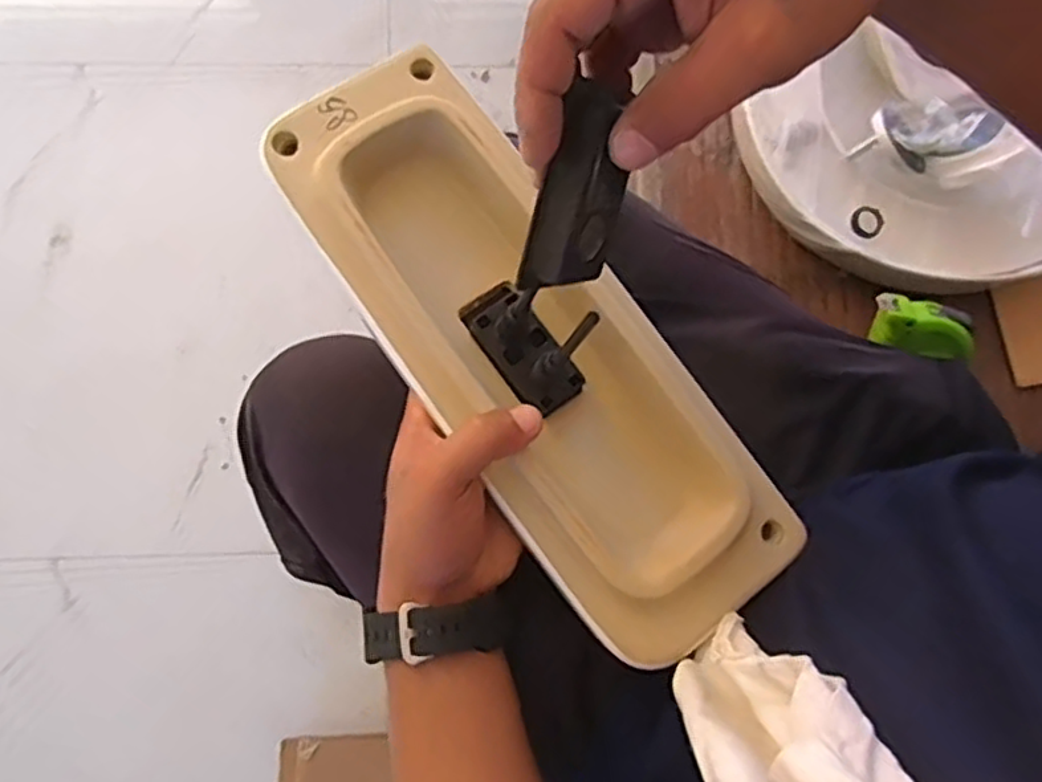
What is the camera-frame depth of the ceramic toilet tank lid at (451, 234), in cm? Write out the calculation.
Edge pixels: (324, 90), (724, 617)
Real size across the line of sight ≈ 34.4 cm
Size in pixels = √((724 - 324)² + (617 - 90)²) = 662 px
Focal length ≈ 790 px
Distance from the camera = focal length · real size / size in pixels = 790 · 34.4 / 662 = 41.1 cm
